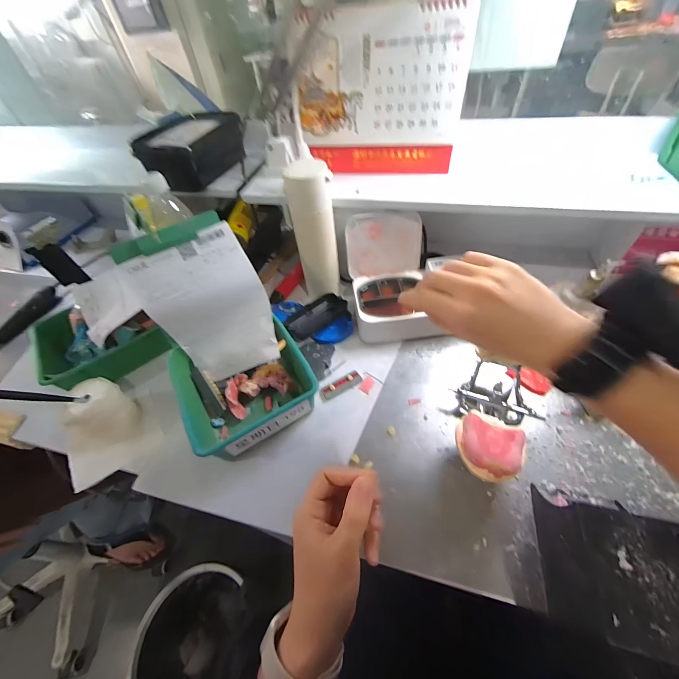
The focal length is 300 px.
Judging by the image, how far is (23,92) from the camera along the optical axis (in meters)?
0.903

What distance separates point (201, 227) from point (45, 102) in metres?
1.212

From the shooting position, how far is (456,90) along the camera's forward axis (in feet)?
1.377

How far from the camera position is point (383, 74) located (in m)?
0.429

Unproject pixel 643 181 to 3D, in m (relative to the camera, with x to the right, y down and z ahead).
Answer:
(0.436, -0.226, 0.428)

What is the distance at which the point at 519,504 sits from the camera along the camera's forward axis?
332mm

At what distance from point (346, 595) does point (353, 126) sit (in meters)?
0.587

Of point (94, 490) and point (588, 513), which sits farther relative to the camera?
point (94, 490)

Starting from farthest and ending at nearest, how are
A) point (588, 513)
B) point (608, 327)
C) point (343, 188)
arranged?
point (343, 188)
point (588, 513)
point (608, 327)

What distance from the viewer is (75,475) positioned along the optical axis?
0.384 meters

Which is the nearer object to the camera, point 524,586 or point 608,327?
point 608,327

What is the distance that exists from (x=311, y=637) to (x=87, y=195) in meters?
1.118

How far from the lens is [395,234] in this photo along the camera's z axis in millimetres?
494

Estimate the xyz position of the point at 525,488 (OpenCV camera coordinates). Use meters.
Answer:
(0.212, 0.170, 0.340)

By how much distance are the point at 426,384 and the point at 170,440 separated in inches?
14.08

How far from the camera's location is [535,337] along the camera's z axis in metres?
0.245

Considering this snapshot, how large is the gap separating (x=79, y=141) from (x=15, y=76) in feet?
2.033

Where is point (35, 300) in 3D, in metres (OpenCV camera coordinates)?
(-0.612, -0.079, 0.602)

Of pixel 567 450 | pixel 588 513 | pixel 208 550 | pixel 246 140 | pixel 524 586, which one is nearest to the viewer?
pixel 588 513

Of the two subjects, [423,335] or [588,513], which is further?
[423,335]

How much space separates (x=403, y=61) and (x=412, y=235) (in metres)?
0.231

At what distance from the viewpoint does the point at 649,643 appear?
0.202 meters

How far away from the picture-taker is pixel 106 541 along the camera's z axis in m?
0.882
